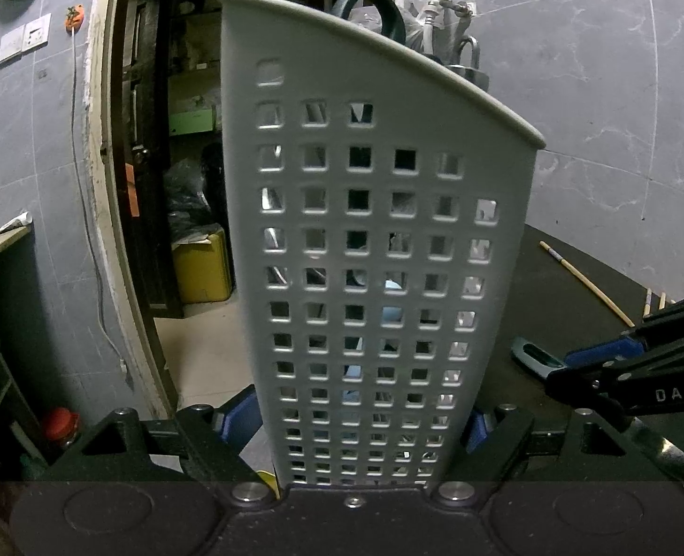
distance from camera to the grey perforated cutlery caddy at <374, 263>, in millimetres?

About 77 millimetres.

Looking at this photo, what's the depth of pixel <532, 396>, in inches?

About 7.3 inches.

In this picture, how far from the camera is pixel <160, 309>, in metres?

About 1.604 metres.

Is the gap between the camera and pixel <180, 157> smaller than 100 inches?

Yes.

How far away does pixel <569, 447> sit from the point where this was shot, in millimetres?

About 62 millimetres.

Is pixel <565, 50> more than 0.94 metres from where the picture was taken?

No.

